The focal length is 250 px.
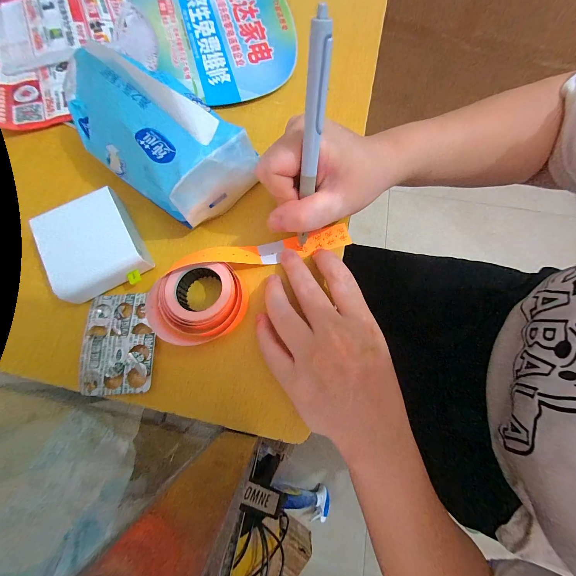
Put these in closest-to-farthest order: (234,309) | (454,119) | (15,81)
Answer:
1. (234,309)
2. (454,119)
3. (15,81)

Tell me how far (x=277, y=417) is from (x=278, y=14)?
0.435 m

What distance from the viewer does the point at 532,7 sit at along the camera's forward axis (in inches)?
26.99

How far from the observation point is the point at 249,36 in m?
0.295

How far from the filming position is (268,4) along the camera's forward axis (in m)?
0.305

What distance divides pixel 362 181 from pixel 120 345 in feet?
0.733

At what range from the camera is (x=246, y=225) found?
0.771 ft

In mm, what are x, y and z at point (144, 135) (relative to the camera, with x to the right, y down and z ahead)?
(-100, -106, 177)

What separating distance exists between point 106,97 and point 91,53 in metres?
0.040

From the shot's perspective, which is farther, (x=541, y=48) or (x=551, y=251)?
(x=551, y=251)

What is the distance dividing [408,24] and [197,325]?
3.611ft

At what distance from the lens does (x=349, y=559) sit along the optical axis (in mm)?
818

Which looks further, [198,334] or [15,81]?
[15,81]

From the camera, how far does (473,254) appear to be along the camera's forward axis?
1.052 meters

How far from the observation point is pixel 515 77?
32.40 inches

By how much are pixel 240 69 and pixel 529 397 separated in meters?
0.429

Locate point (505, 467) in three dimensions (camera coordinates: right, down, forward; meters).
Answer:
(0.234, 0.193, 0.274)

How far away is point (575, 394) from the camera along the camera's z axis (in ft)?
0.603

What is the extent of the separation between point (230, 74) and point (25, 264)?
0.278 metres

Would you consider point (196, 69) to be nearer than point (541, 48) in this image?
Yes

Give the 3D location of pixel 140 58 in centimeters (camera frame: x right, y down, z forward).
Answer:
(-16.5, -25.6, 28.4)

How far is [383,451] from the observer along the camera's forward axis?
0.604ft

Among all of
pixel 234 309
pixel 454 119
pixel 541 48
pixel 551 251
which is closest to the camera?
pixel 234 309
